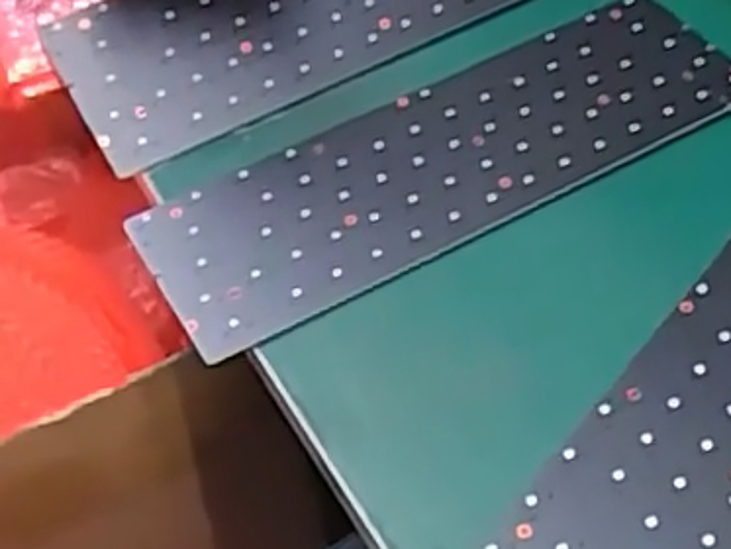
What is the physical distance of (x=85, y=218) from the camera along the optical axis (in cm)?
118.9

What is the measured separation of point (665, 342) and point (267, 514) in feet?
1.394

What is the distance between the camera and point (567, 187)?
0.513 meters

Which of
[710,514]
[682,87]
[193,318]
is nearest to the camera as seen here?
[710,514]

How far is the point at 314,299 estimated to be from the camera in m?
0.482

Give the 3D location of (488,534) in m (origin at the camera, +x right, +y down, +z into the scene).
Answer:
(0.043, 0.090, 0.402)

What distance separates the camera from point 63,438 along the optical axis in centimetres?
65.8

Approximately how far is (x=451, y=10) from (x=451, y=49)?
2.7cm

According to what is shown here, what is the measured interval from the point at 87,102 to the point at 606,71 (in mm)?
247

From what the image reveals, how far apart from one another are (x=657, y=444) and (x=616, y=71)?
210 millimetres

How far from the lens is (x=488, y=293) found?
48.1 centimetres

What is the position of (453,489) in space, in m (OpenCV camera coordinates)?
(0.032, 0.077, 0.419)

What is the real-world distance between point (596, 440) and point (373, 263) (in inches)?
4.89

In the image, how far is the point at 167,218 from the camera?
0.522 m

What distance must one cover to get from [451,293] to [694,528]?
14.2 centimetres

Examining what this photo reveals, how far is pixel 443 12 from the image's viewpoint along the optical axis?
23.56 inches

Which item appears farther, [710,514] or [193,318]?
[193,318]

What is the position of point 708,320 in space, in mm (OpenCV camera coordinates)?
(134, 18, 454)

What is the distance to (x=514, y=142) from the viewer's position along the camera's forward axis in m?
0.533

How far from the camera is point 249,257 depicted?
498 mm

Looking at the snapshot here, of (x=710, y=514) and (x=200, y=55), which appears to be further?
(x=200, y=55)

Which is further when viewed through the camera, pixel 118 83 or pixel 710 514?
pixel 118 83

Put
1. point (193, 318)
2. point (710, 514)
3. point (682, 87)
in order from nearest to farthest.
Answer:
point (710, 514)
point (193, 318)
point (682, 87)
